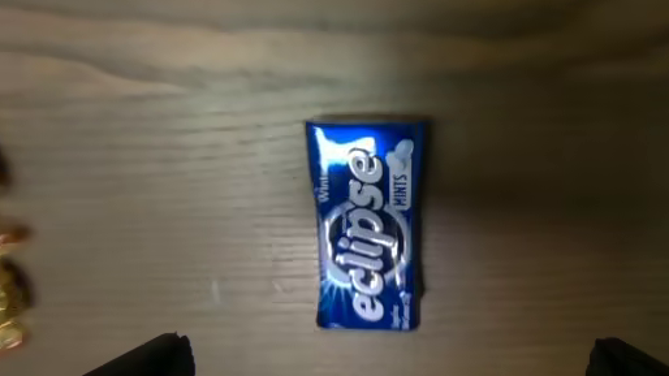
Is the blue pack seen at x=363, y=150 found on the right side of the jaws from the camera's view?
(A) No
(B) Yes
A
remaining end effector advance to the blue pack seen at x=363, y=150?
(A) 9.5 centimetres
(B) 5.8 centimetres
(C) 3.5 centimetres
B
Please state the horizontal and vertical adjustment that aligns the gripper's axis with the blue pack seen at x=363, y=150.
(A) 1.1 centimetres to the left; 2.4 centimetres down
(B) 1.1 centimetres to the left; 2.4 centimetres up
B
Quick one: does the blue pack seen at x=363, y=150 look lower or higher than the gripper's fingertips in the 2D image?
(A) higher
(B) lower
A
